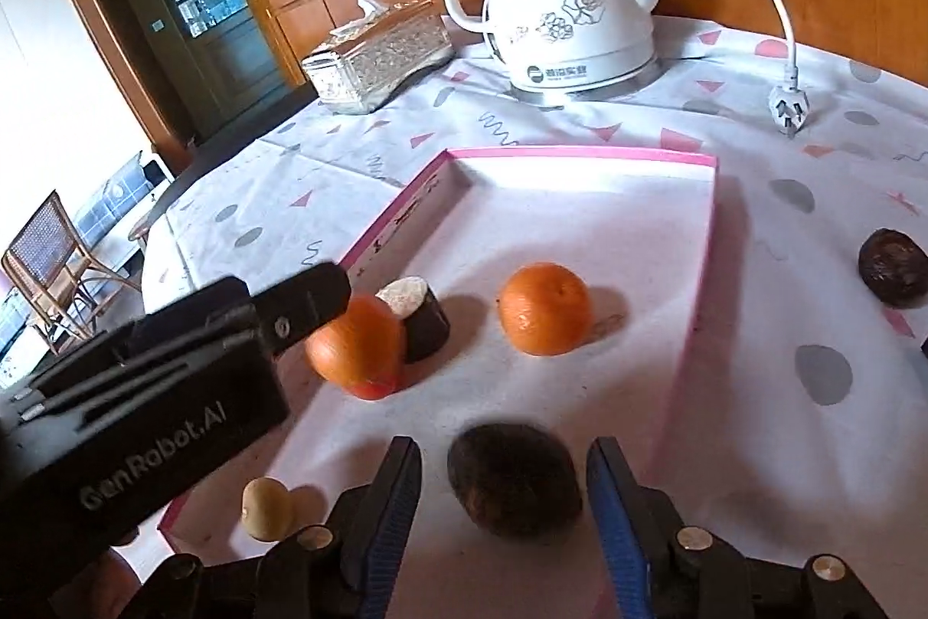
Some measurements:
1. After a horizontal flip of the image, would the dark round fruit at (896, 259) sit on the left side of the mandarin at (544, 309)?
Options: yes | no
yes
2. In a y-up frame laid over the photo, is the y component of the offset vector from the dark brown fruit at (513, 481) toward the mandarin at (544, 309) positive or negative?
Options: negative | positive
positive
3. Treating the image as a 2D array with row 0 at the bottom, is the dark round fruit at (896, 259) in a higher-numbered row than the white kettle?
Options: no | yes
no
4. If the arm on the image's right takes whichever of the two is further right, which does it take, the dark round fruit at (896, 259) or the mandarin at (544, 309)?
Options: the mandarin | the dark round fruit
the dark round fruit
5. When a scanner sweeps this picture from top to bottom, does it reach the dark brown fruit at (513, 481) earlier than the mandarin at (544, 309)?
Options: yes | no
no
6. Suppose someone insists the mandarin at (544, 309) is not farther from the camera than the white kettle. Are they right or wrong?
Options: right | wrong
right
